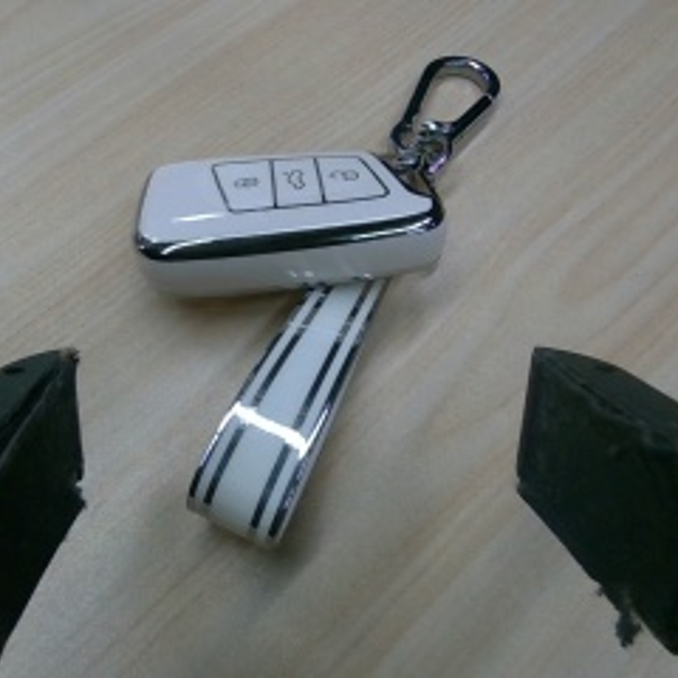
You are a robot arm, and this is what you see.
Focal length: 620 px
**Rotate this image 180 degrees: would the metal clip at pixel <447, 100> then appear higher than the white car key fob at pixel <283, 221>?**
no

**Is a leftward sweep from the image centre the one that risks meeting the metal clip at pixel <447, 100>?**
no

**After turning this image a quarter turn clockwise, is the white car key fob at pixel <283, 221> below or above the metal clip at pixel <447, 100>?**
above

